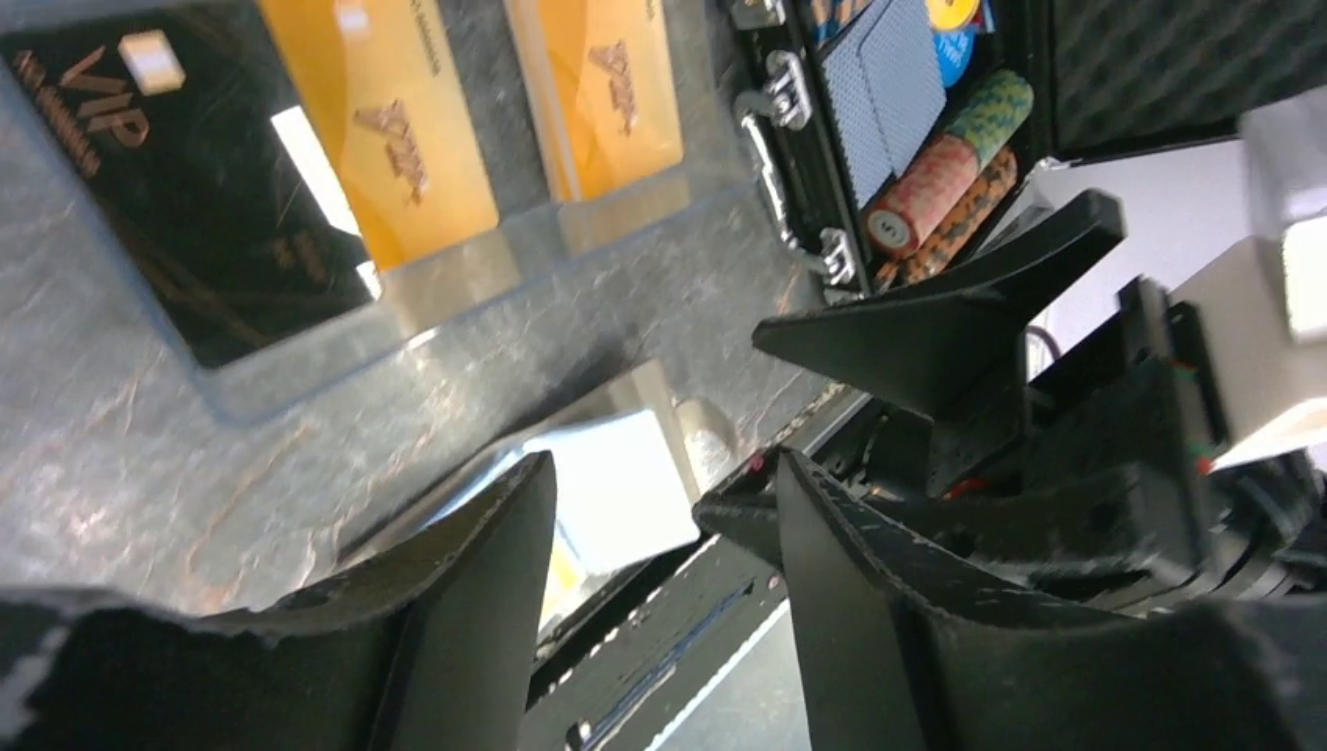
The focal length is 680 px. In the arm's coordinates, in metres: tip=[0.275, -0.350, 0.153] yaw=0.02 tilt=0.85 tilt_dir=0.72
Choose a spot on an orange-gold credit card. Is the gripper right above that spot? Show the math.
Orange-gold credit card: pixel (592, 43)
Going straight down, the gripper lands at: (410, 319)
Error right in the image ≈ 0.069 m
Error up in the image ≈ 0.095 m
Image right, in the arm's axes = (cos(yaw), sin(yaw)) = (cos(0.02), sin(0.02)) = (1.000, 0.020)
Image up, in the arm's axes = (-sin(yaw), cos(yaw)) = (-0.020, 1.000)
Move = error right × image right + error up × image up = 0.069 × (1.000, 0.020) + 0.095 × (-0.020, 1.000) = (0.067, 0.096) m
Target = tip + move = (0.275, -0.350) + (0.067, 0.096) = (0.342, -0.254) m
Distance to move = √(0.067² + 0.096²) = 0.117 m
Lined up (within 0.02 m)? 0.117 ≥ 0.02, so no
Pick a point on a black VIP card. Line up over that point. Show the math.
Black VIP card: pixel (158, 89)
Going straight down, the gripper lands at: (410, 319)
Error right in the image ≈ -0.062 m
Error up in the image ≈ 0.077 m
Image right, in the arm's axes = (cos(yaw), sin(yaw)) = (cos(0.02), sin(0.02)) = (1.000, 0.020)
Image up, in the arm's axes = (-sin(yaw), cos(yaw)) = (-0.020, 1.000)
Move = error right × image right + error up × image up = -0.062 × (1.000, 0.020) + 0.077 × (-0.020, 1.000) = (-0.064, 0.076) m
Target = tip + move = (0.275, -0.350) + (-0.064, 0.076) = (0.211, -0.274) m
Distance to move = √((-0.064)² + 0.076²) = 0.099 m
Lined up to begin with (within 0.02 m)? 0.099 ≥ 0.02, so no
